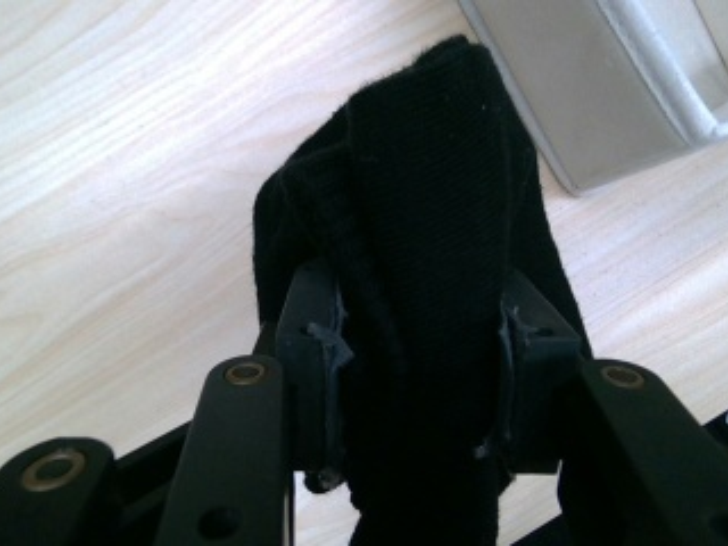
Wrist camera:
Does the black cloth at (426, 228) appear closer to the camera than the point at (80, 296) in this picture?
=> Yes
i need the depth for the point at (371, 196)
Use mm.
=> Maybe 84 millimeters.
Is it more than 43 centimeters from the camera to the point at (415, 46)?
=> No
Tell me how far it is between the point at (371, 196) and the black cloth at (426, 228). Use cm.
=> About 1.1 centimeters apart.
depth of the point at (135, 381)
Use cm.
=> It's about 26.3 centimeters away.
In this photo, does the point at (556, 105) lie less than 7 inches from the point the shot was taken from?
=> No
